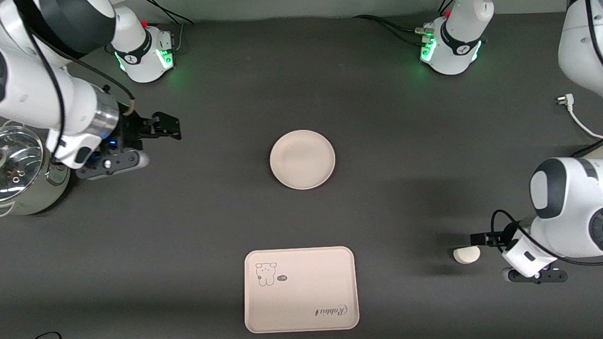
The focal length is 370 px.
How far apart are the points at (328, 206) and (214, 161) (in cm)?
38.2
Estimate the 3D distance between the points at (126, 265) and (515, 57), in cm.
140.1
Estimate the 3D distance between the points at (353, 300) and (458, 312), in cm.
27.4
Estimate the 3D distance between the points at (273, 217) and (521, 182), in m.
0.738
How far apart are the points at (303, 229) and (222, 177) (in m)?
0.297
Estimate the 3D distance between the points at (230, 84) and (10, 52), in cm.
85.8
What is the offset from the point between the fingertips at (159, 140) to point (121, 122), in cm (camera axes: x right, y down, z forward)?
-0.5, -0.8, -16.3
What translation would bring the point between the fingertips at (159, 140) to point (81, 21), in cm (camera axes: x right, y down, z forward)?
1.0, -10.9, -30.3
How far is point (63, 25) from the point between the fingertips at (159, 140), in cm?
32.3
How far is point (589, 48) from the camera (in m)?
0.568
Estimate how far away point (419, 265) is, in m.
1.013
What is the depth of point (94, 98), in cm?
52.5
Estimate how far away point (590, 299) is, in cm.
96.2
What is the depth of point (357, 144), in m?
1.151
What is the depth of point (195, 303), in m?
1.006
